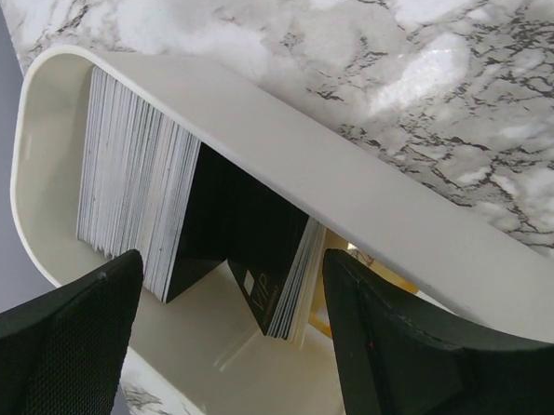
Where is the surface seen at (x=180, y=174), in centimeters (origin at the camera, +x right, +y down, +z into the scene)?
(-3.7, -1.2, 15.0)

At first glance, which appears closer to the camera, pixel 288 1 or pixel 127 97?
pixel 127 97

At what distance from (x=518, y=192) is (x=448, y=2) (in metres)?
0.075

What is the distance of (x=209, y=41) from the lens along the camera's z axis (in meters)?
0.195

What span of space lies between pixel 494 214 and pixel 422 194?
0.099 ft

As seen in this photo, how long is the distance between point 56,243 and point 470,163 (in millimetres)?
181

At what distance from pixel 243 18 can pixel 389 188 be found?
10.4 cm

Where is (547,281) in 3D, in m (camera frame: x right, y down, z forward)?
(0.092, 0.025, 0.142)

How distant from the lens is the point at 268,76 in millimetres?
187

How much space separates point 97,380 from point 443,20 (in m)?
0.165

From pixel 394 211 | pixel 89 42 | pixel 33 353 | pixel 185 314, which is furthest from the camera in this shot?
pixel 89 42

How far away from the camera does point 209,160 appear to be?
0.501 ft

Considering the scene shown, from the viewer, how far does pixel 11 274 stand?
0.283 m

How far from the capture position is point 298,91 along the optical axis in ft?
0.601

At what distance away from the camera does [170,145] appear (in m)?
0.148

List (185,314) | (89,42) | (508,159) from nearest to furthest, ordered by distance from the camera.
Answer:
(508,159) → (185,314) → (89,42)

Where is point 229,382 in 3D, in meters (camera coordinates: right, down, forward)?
(-0.020, 0.073, 0.166)

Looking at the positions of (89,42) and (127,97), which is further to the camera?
(89,42)

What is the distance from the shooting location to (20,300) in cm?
28.6

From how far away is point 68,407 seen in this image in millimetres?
84

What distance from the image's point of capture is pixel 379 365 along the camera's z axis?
0.090 metres

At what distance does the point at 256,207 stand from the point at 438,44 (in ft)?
0.315

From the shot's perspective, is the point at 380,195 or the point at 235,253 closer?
the point at 380,195
